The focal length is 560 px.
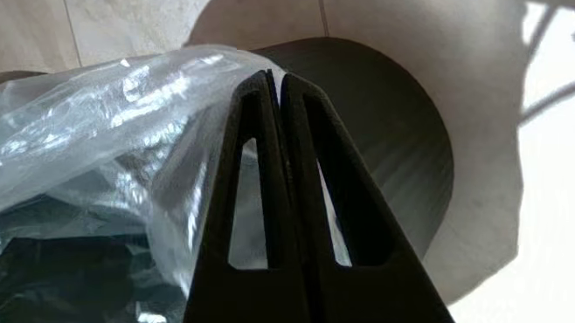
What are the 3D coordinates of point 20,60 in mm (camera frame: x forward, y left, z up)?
(676, 338, 127)

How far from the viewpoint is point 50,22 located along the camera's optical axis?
0.618 meters

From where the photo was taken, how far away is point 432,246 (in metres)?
0.462

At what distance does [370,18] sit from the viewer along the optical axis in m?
0.416

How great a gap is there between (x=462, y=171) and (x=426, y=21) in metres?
0.113

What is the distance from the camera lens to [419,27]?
40.2cm

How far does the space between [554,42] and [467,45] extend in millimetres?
53

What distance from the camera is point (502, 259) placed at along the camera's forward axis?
43.4 centimetres

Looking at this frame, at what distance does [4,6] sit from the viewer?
0.654 m

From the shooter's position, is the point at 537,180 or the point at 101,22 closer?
the point at 537,180

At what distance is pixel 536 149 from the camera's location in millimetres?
394

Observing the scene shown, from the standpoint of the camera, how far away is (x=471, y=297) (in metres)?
0.460

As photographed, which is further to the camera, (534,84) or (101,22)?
(101,22)

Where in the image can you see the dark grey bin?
[396, 147]

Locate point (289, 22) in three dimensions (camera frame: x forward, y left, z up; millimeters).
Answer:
(451, -1, 113)

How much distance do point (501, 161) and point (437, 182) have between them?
5.0 cm

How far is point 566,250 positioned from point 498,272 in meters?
0.052
